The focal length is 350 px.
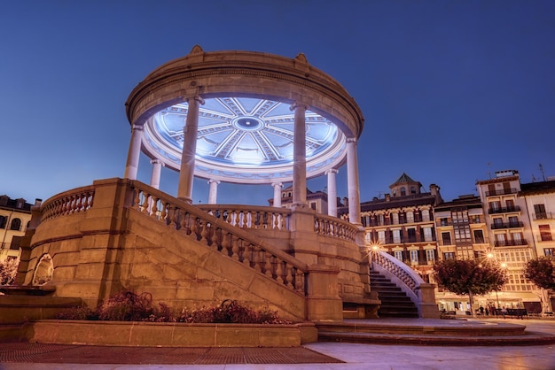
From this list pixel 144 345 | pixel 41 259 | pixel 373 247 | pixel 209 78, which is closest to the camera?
pixel 144 345

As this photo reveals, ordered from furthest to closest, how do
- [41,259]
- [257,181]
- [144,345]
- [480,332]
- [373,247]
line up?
[257,181]
[373,247]
[41,259]
[480,332]
[144,345]

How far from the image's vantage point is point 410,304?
16781 millimetres

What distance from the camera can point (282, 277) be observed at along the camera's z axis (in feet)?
33.0

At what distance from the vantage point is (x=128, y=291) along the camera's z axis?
8.95m

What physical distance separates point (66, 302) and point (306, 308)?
243 inches

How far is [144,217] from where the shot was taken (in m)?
10.0

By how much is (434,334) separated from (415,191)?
57034 millimetres

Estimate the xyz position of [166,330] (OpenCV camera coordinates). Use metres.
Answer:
(-2.33, 3.05, 7.36)

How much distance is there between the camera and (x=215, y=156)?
25.7 metres

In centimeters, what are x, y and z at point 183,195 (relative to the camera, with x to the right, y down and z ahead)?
(-372, 41, 1400)

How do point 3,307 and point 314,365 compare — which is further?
point 3,307

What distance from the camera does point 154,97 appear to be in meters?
17.1

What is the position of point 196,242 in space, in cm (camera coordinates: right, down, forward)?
(-220, 157, 953)

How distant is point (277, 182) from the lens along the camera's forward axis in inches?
1029

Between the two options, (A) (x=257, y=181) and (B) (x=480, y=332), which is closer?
(B) (x=480, y=332)

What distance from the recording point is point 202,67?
1603cm

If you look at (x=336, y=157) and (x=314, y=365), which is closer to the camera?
(x=314, y=365)

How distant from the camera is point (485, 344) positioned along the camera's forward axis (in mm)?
8531

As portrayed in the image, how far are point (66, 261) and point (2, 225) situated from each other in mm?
51714

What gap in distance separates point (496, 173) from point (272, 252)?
57852 millimetres

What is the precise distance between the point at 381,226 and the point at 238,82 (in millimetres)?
47959

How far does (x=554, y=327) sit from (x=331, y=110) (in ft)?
49.0
